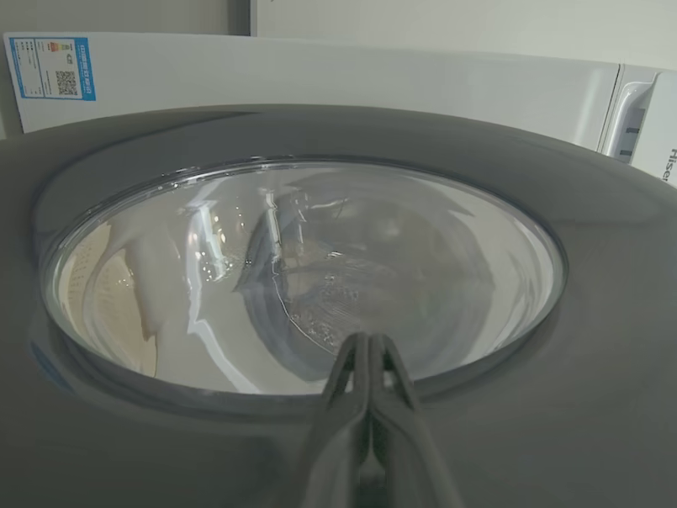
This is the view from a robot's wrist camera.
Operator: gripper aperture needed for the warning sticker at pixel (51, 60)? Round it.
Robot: 6 cm
